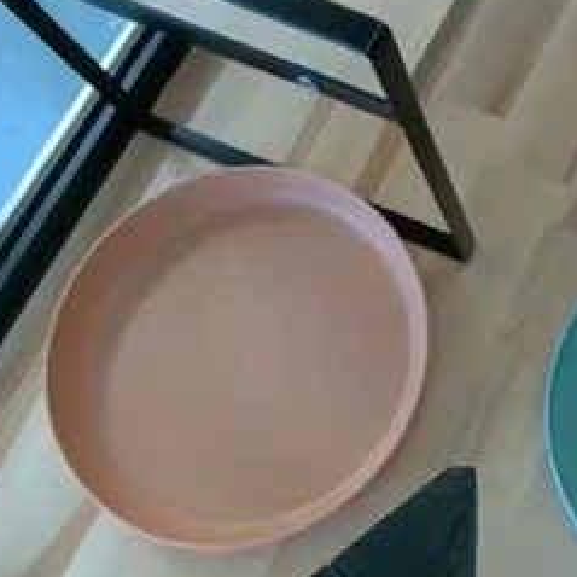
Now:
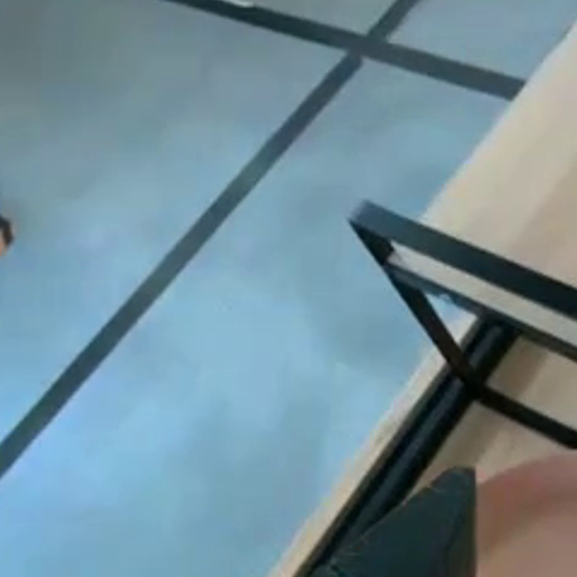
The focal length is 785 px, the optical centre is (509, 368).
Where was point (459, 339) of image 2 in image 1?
[107, 62]
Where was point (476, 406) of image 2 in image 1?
[140, 137]
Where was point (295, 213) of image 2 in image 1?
out of view
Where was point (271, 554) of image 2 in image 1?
hidden
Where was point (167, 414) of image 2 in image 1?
out of view
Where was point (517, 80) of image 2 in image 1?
out of view
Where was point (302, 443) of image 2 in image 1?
hidden
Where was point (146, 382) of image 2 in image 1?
out of view
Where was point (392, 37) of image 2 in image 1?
out of view
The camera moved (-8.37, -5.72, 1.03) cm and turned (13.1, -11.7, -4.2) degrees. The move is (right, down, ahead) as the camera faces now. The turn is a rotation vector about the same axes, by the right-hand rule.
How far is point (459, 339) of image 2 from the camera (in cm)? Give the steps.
Same point in image 1: (107, 62)
Lens distortion: small
Without the rotation = (107, 62) rotated by (-13.1, 11.7, 4.2) degrees = (324, 250)
Disparity in x = 324 - 459 = -135 px
Pixels from centre = 324 - 509 = -185 px
Depth = (focal length * move right - pixels from centre * move ahead) / disparity = (785 * (-8.37) - (-185) * 1.03) / (-135) = (-6570.45 - (-190.55)) / (-135) = -6379.9 / (-135) = 47.3 cm
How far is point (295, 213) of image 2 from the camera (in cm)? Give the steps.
Same point in image 1: out of view, so can't triangulate
Estimated depth: about 185.4 cm
